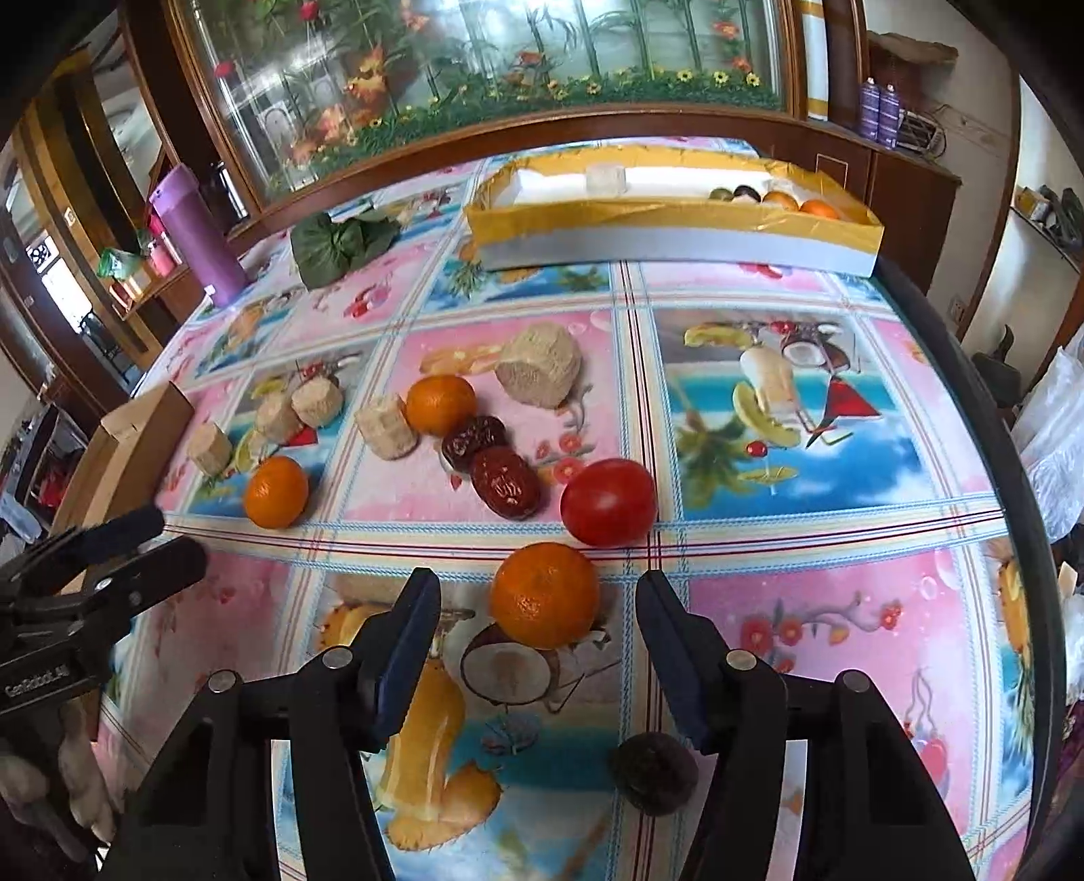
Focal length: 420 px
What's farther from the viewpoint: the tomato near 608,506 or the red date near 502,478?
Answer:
red date
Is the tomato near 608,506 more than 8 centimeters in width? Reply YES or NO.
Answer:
NO.
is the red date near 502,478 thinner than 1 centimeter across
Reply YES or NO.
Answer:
NO.
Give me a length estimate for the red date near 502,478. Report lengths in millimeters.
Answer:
31
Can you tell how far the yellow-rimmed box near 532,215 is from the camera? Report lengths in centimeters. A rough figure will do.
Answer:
22
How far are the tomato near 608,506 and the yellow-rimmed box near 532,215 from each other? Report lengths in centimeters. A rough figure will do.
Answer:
19
